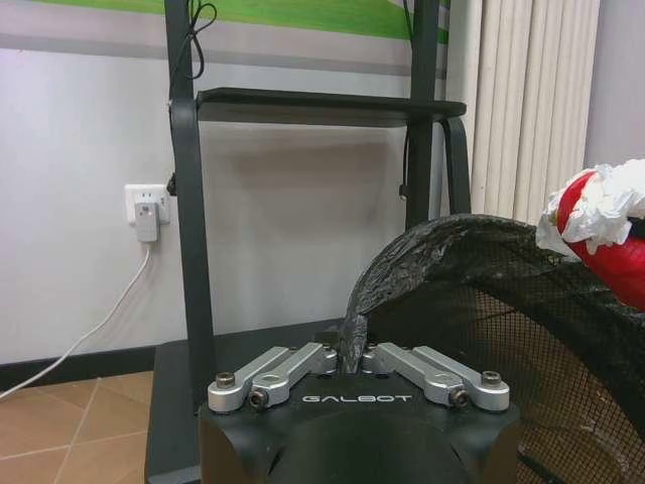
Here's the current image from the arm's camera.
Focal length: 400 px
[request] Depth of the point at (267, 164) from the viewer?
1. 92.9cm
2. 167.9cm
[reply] 1. 92.9cm
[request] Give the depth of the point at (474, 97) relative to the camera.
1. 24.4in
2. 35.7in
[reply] 2. 35.7in
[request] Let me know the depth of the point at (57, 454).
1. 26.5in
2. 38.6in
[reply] 1. 26.5in
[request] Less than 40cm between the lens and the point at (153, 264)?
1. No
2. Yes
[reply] 1. No
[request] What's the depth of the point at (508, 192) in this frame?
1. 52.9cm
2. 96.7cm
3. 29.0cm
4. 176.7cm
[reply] 2. 96.7cm
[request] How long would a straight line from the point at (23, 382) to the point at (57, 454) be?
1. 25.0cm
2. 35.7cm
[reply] 1. 25.0cm
